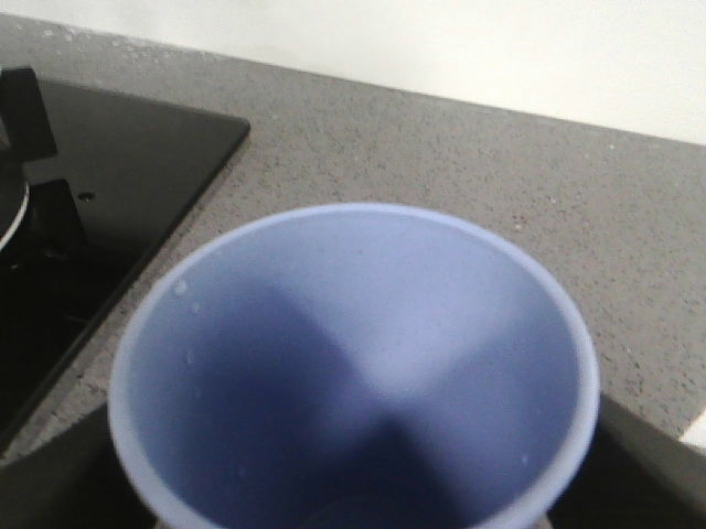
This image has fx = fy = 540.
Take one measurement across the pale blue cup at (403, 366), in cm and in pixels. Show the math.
True size ≈ 7.4 cm
Endpoints: (114, 366), (597, 366)
Size in pixels = 597 - 114 = 483 px
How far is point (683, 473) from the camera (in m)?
0.072
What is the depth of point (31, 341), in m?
0.219
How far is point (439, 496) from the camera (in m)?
0.133
